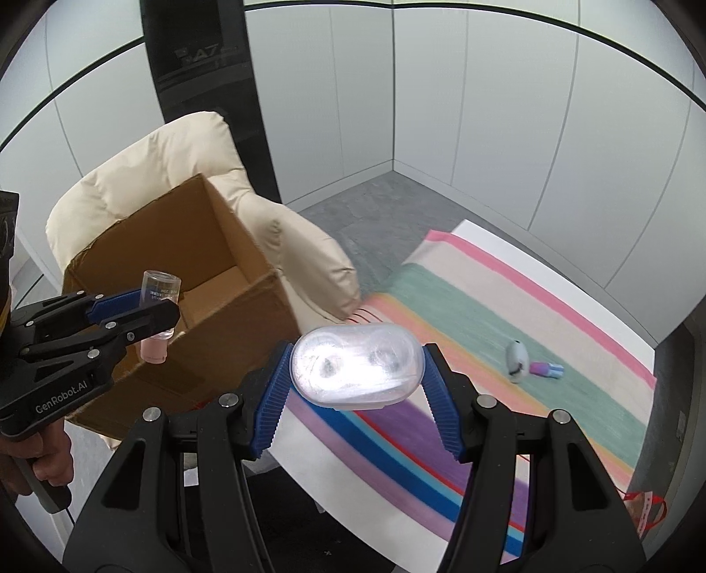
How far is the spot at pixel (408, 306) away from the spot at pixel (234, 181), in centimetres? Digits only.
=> 44.1
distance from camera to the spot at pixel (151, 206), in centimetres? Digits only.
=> 32.6
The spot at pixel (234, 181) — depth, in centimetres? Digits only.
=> 52.3
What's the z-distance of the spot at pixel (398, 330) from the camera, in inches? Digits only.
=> 4.6
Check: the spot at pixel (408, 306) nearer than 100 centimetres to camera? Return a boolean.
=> true
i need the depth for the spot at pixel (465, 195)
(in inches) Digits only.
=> 49.7
